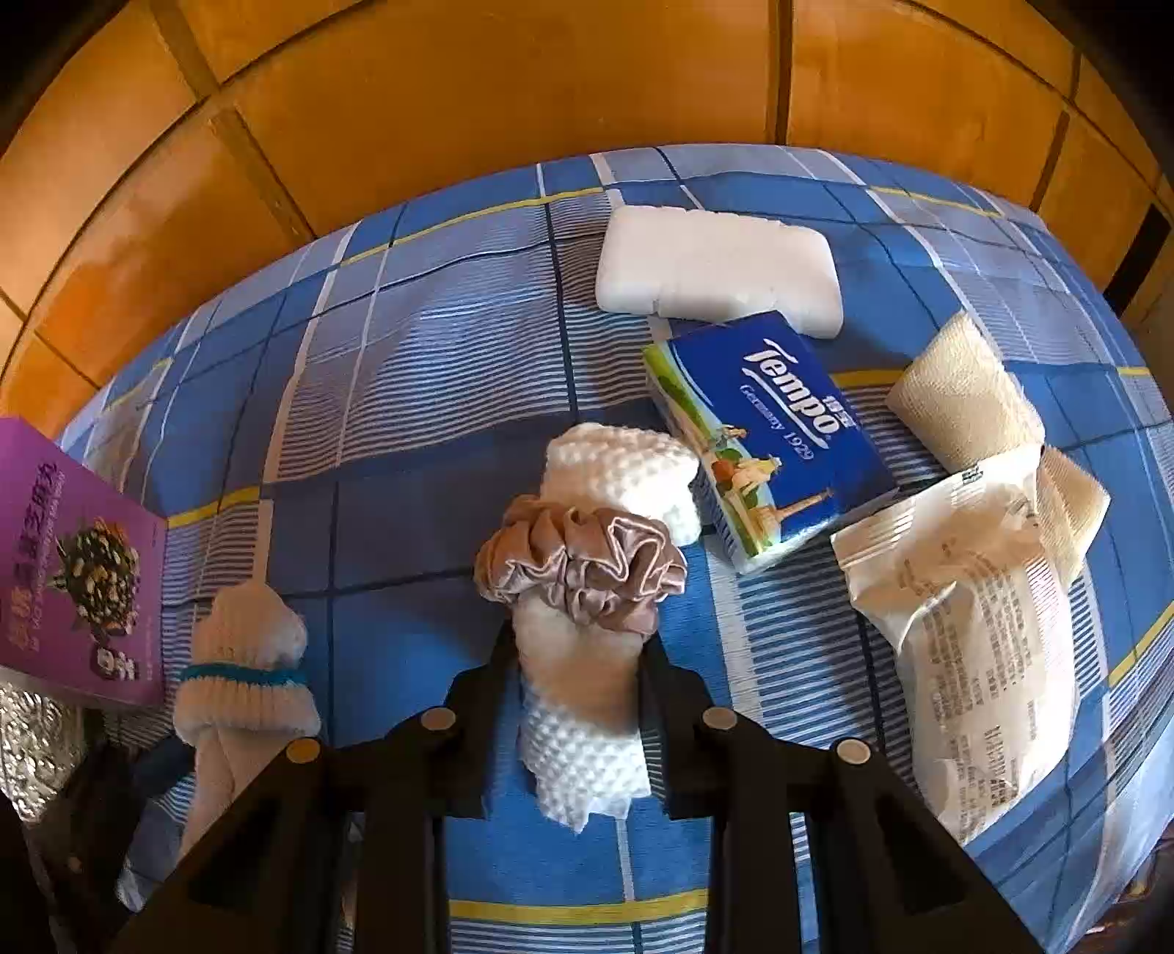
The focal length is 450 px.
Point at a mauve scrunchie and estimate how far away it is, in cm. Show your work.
Location: (605, 568)
Opposite edges: (485, 543), (684, 584)
Size in the image = √((684 − 485)² + (584 − 543)²) = 203 px
Real size ≈ 4.9 cm
Distance from the camera = focal length × real size / size in the image = 450 × 4.9 / 203 = 10.9 cm
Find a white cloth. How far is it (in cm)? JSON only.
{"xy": [670, 263], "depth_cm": 15.1}
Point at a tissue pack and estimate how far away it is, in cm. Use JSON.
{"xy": [792, 468], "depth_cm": 11.1}
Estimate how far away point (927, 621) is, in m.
0.085
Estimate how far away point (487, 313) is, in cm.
18.3
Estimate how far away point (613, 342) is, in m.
0.166
